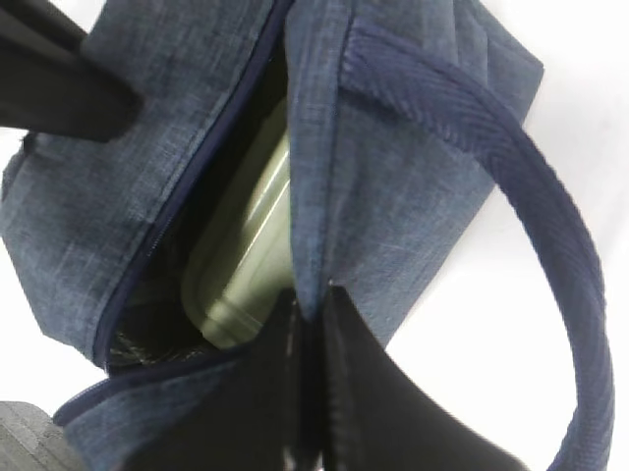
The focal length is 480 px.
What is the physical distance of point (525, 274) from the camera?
0.273 metres

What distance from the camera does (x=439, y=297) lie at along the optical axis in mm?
286

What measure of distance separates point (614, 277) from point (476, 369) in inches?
3.50

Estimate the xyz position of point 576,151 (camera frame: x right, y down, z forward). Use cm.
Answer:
(14.6, -3.7, 27.4)

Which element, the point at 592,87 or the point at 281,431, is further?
the point at 592,87

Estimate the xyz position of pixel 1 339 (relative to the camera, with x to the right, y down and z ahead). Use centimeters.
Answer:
(-24.4, 9.4, 37.7)

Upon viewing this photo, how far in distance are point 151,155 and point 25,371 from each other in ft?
1.081

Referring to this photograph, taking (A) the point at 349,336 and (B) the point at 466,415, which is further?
(B) the point at 466,415

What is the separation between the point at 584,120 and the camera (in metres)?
0.275

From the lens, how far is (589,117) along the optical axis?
0.274m

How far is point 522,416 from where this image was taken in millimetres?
265

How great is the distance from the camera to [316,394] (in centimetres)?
10.1

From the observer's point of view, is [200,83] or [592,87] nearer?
[200,83]

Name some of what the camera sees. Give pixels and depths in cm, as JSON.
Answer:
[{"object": "lunch box", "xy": [246, 260], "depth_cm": 12.7}]

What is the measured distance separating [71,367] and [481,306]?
0.951ft

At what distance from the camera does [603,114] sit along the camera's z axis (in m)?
0.272

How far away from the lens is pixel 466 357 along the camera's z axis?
0.909 ft
